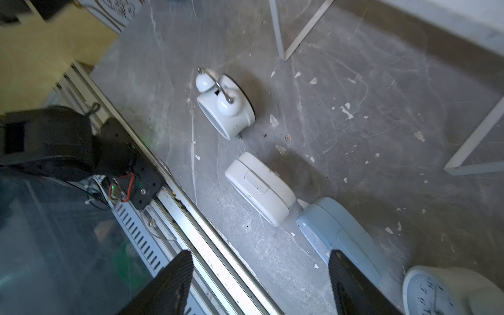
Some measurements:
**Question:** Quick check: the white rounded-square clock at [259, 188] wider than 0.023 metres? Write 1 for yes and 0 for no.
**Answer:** 1

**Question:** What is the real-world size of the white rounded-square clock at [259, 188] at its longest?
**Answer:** Roughly 8.7 centimetres at its longest.

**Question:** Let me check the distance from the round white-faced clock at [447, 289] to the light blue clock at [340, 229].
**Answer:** Just about 13.0 centimetres.

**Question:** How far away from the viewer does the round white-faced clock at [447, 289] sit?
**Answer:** It's 18.1 centimetres away.

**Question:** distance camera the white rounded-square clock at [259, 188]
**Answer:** Looks like 19.9 centimetres.

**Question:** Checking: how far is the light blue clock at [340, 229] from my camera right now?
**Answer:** It's about 17.1 centimetres away.

